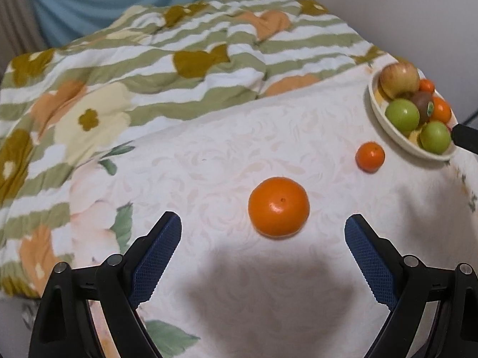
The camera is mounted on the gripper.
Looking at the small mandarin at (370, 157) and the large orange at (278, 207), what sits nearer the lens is the large orange.
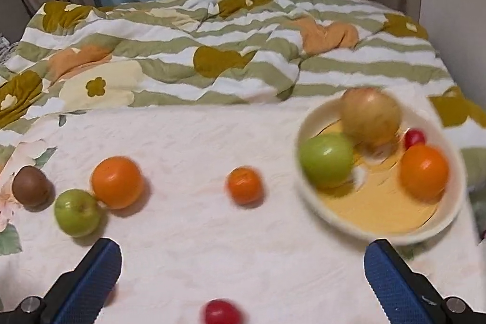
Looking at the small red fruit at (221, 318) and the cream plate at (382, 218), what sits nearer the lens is the small red fruit.
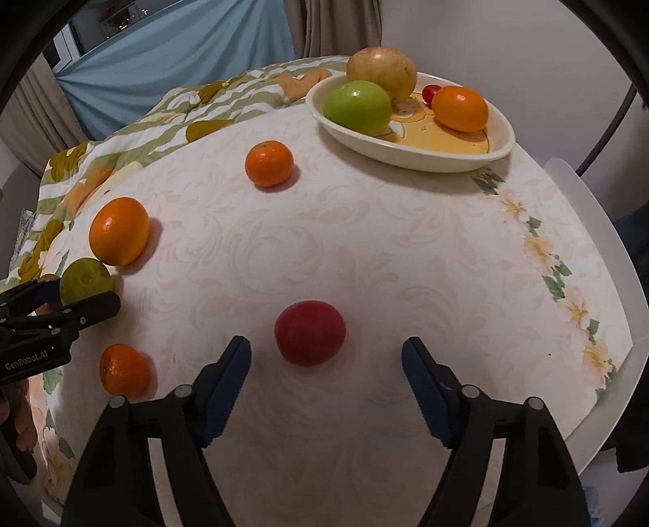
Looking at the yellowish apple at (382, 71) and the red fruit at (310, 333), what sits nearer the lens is the red fruit.
